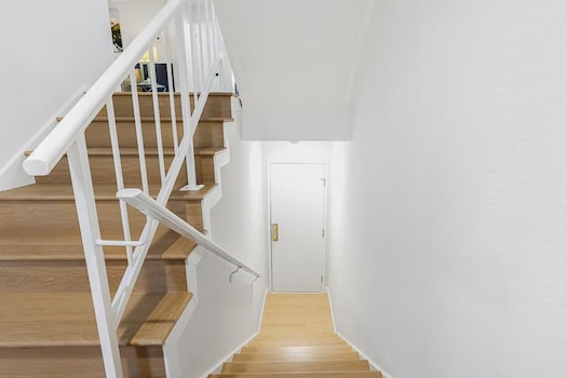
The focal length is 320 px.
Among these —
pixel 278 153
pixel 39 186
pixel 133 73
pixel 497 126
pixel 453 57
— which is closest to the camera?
pixel 497 126

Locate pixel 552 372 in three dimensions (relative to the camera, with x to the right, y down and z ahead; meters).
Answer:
(0.51, 0.34, 0.57)

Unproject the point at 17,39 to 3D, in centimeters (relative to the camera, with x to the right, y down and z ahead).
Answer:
(-150, -85, 191)

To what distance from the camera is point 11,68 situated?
1878 mm

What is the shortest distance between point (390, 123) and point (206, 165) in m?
1.09

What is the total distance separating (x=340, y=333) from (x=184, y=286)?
8.58 feet

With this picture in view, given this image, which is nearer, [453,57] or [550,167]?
[550,167]

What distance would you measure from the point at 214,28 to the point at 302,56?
0.68m

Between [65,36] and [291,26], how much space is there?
1.55 meters

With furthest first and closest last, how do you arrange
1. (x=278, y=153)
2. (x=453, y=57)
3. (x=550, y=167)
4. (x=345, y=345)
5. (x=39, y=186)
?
(x=278, y=153)
(x=345, y=345)
(x=39, y=186)
(x=453, y=57)
(x=550, y=167)

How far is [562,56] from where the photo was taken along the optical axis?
0.52 metres

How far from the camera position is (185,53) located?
5.42 feet

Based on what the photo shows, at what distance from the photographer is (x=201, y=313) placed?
1.71m

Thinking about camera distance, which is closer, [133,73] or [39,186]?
[133,73]

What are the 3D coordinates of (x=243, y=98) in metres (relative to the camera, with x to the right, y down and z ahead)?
(-0.33, -0.76, 2.71)

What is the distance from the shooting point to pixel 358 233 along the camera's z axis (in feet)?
8.06

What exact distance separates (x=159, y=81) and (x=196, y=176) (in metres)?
4.18

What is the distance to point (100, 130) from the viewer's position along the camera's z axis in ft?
6.97

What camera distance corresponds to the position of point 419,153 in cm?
118

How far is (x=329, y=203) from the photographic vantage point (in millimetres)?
4431

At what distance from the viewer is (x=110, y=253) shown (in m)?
1.46

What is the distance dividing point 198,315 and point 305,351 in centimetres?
142

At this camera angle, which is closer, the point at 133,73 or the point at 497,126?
the point at 497,126
